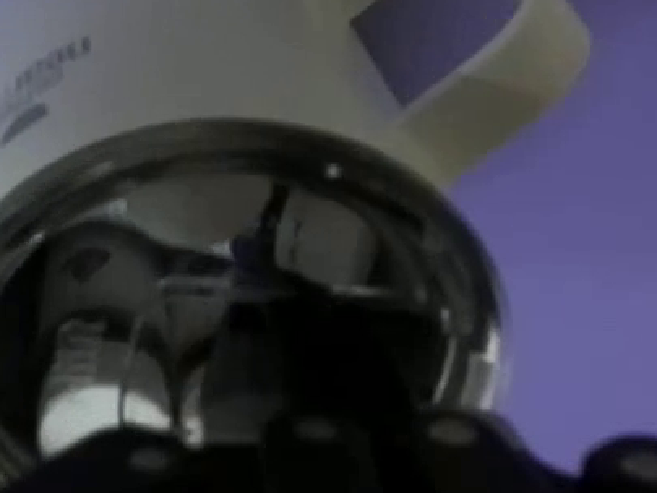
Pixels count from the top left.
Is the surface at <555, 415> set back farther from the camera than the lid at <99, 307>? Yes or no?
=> Yes.
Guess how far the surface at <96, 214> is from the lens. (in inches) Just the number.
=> 6.4
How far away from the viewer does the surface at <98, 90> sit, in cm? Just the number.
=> 16.7
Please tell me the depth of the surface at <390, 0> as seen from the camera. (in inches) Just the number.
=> 10.1
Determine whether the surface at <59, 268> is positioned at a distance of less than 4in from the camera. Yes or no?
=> No.
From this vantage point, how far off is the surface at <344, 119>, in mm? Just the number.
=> 169
